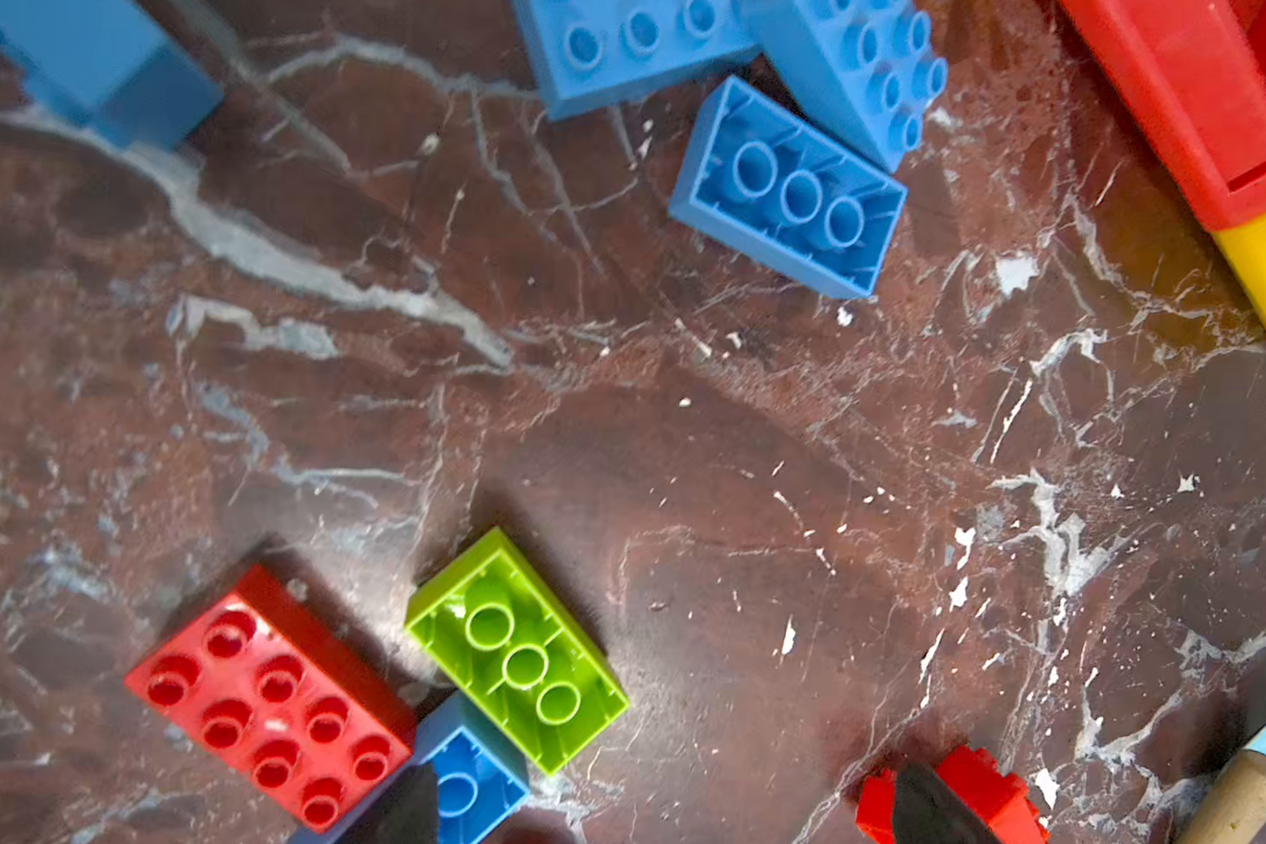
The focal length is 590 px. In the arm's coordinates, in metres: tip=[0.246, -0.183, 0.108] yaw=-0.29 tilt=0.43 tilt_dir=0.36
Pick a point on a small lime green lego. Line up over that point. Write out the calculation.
Small lime green lego: pixel (488, 621)
Going straight down, the gripper lands at: (551, 576)
Error right in the image: about -0.020 m
Error up in the image: about -0.007 m
Image right, in the arm's axes = (cos(yaw), sin(yaw)) = (cos(-0.29), sin(-0.29)) = (0.958, -0.286)
Image up, in the arm's axes = (-sin(yaw), cos(yaw)) = (0.286, 0.958)
Move = error right * image right + error up * image up = -0.020 * (0.958, -0.286) + (-0.007) * (0.286, 0.958) = (-0.021, -0.001) m
New position = tip + move = (0.246, -0.183) + (-0.021, -0.001) = (0.225, -0.184) m
Length of the move = sqrt((-0.021)^2 + (-0.001)^2) = 0.021 m
Already lined up (within 0.02 m)? 0.021 >= 0.02, so no
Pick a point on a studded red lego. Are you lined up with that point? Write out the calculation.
Studded red lego: pixel (275, 696)
Going straight down, the gripper lands at: (551, 576)
Error right in the image: about -0.073 m
Error up in the image: about -0.014 m
Image right, in the arm's axes = (cos(yaw), sin(yaw)) = (cos(-0.29), sin(-0.29)) = (0.958, -0.286)
Image up, in the arm's axes = (-sin(yaw), cos(yaw)) = (0.286, 0.958)
Move = error right * image right + error up * image up = -0.073 * (0.958, -0.286) + (-0.014) * (0.286, 0.958) = (-0.074, 0.007) m
New position = tip + move = (0.246, -0.183) + (-0.074, 0.007) = (0.172, -0.176) m
Length of the move = sqrt((-0.074)^2 + 0.007^2) = 0.074 m
Lined up (within 0.02 m)? 0.074 >= 0.02, so no
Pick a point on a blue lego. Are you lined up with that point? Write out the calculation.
Blue lego: pixel (778, 194)
Going straight down, the gripper lands at: (551, 576)
Error right in the image: about 0.067 m
Error up in the image: about 0.105 m
Image right, in the arm's axes = (cos(yaw), sin(yaw)) = (cos(-0.29), sin(-0.29)) = (0.958, -0.286)
Image up, in the arm's axes = (-sin(yaw), cos(yaw)) = (0.286, 0.958)
Move = error right * image right + error up * image up = 0.067 * (0.958, -0.286) + 0.105 * (0.286, 0.958) = (0.094, 0.081) m
New position = tip + move = (0.246, -0.183) + (0.094, 0.081) = (0.340, -0.102) m
Length of the move = sqrt(0.094^2 + 0.081^2) = 0.124 m
Lined up (within 0.02 m)? 0.124 >= 0.02, so no
